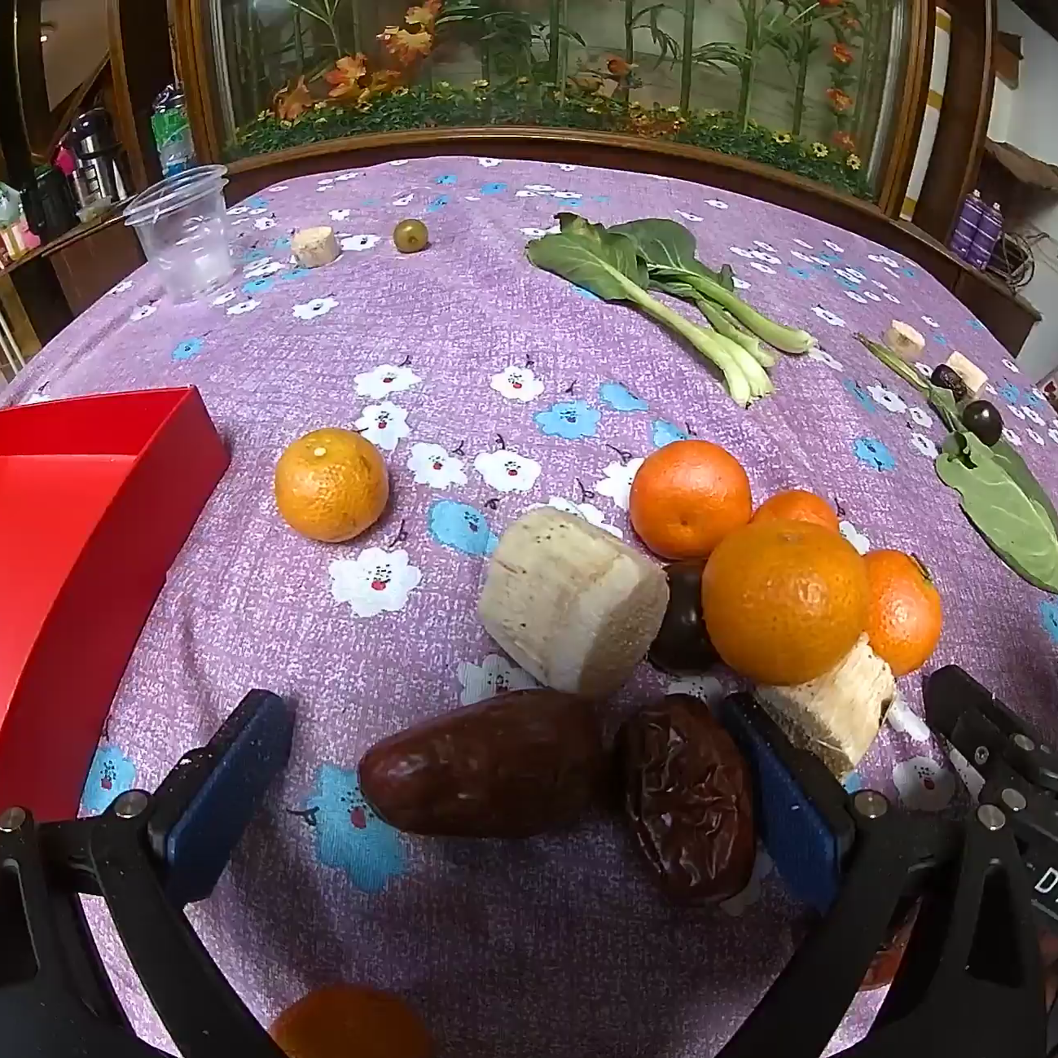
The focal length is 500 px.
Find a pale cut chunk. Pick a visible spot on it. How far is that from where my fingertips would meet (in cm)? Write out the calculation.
Where the fingertips would meet: at (501, 679), depth ≈ 13.1 cm
Pale cut chunk: at (573, 599), depth ≈ 9.4 cm
Forward = object depth - fingertip depth = 9.4 - 13.1 = -3.7 cm
Right of the fingertips ≈ 1.4 cm
Down from the fingertips ≈ -2.5 cm
Distance = sqrt(forward^2 + right^2 + down^2) = sqrt((-3.7)^2 + 1.4^2 + (-2.5)^2) = 4.7 cm
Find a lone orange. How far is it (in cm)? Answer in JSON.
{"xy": [331, 484], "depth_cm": 12.5}
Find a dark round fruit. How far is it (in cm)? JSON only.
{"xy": [682, 618], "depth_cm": 10.8}
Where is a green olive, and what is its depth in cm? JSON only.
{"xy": [410, 234], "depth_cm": 26.7}
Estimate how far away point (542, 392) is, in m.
0.181
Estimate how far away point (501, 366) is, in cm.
19.1
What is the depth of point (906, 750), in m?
0.099
